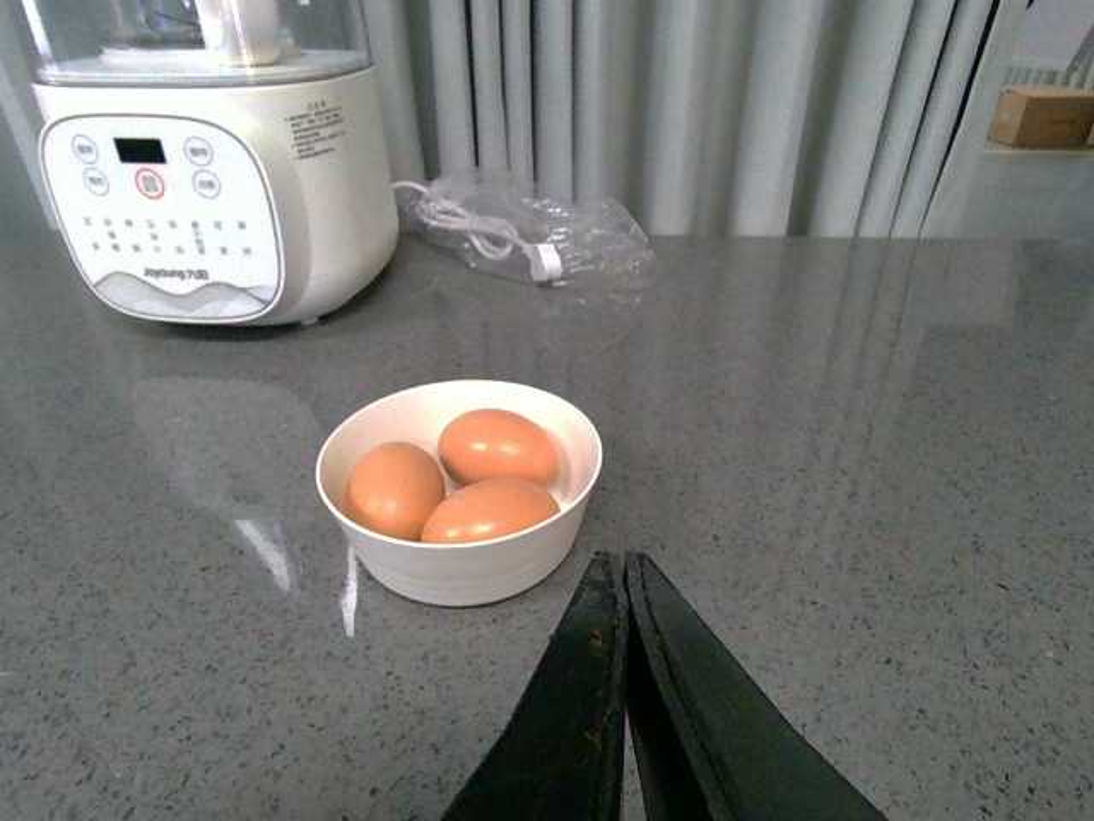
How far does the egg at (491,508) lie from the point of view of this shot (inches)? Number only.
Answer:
10.2
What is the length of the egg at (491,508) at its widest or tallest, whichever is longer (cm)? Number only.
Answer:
5.0
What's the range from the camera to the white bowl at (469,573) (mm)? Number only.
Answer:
250
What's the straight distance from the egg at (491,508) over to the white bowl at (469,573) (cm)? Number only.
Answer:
2.5
